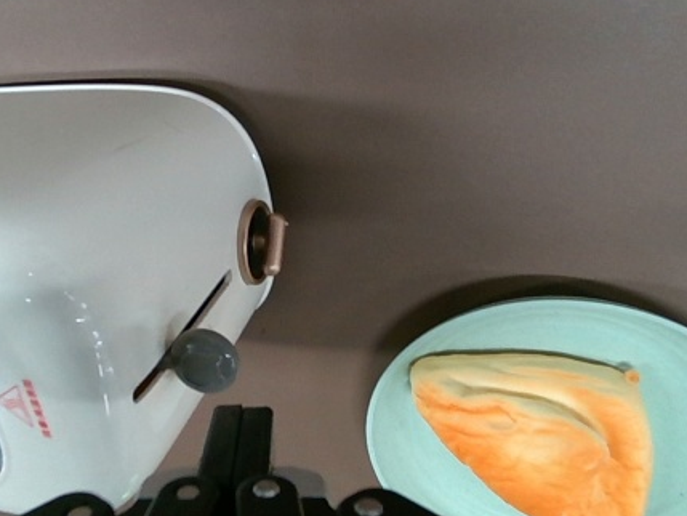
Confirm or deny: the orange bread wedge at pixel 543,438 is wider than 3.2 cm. yes
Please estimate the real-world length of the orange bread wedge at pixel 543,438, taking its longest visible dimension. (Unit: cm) Best guess, 11.1 cm.
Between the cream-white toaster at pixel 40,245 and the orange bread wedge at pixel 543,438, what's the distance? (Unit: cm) I'd say 23.9 cm.
